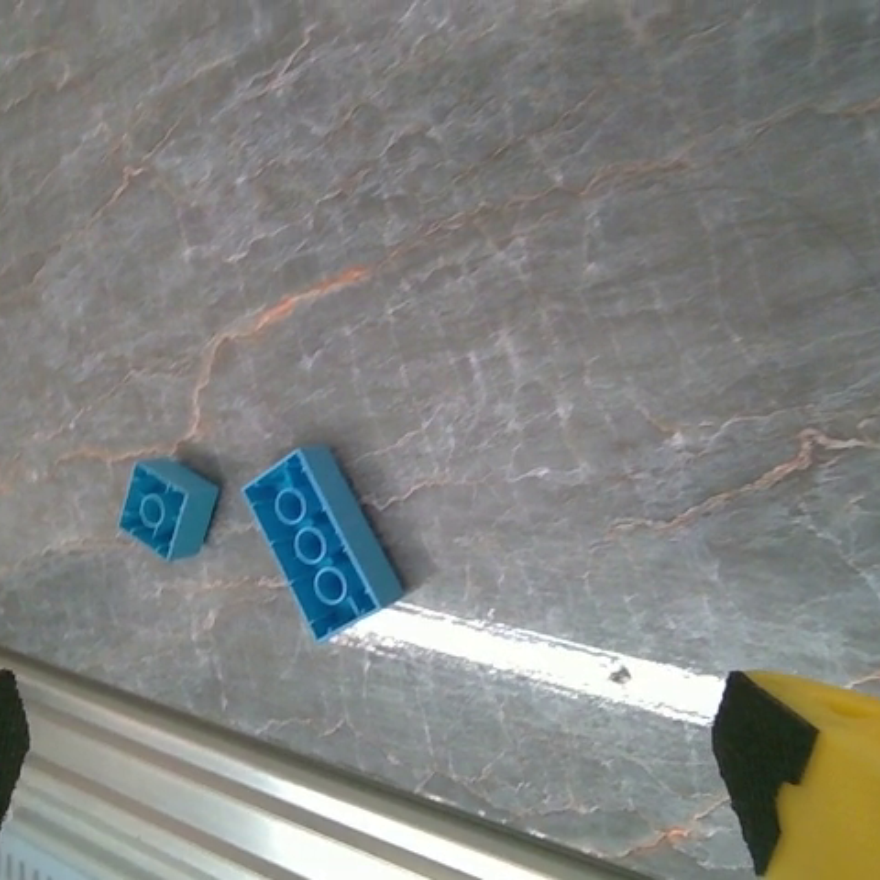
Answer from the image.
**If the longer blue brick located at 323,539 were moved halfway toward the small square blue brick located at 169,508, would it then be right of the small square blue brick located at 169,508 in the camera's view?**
yes

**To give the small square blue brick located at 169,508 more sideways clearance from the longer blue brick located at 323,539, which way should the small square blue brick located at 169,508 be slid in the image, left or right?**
left

